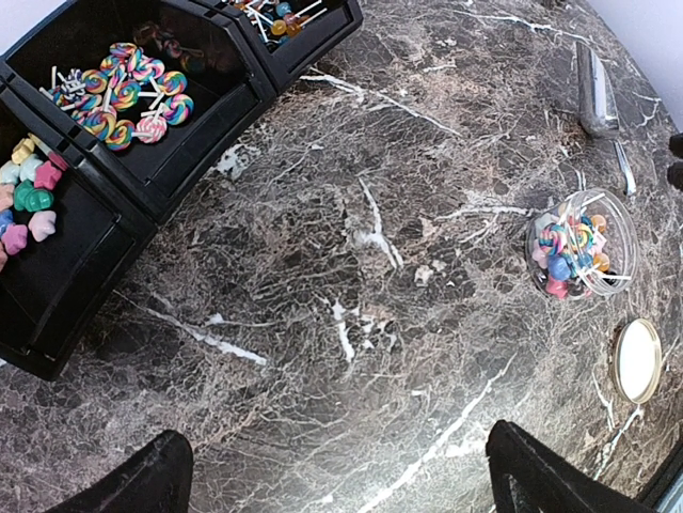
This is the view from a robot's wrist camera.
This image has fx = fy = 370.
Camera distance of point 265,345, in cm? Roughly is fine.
about 22 cm
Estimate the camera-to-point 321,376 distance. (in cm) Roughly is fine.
about 23 cm
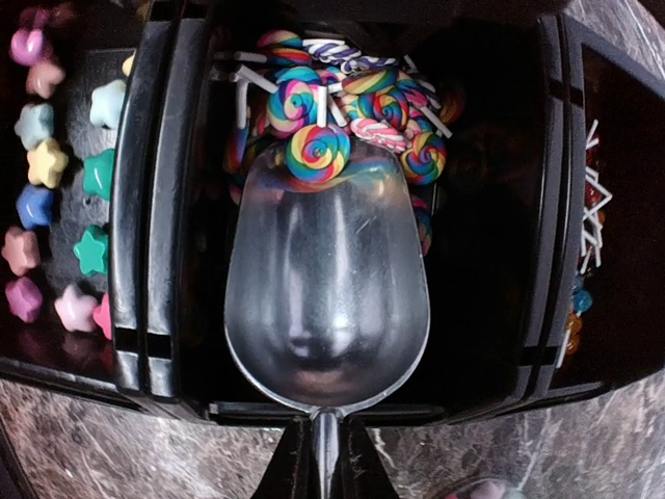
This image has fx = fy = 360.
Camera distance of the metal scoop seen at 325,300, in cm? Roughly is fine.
about 10 cm
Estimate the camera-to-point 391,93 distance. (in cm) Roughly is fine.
about 13 cm
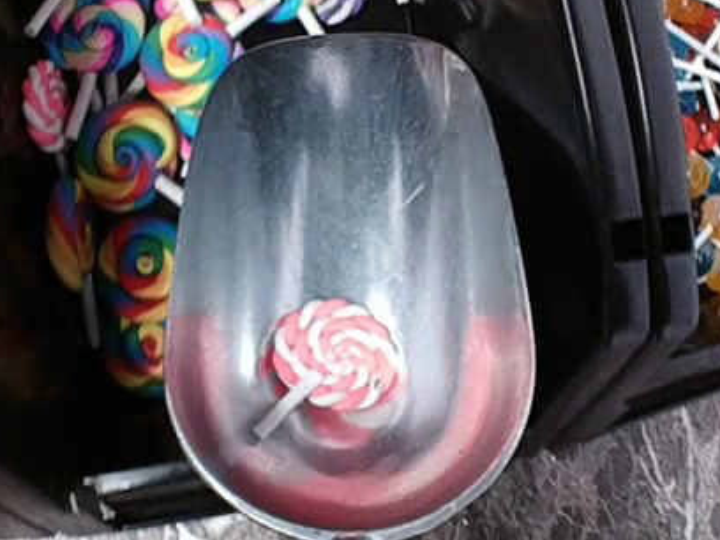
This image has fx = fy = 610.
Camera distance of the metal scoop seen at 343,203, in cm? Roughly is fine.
about 10 cm
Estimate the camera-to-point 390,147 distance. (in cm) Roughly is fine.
about 10 cm
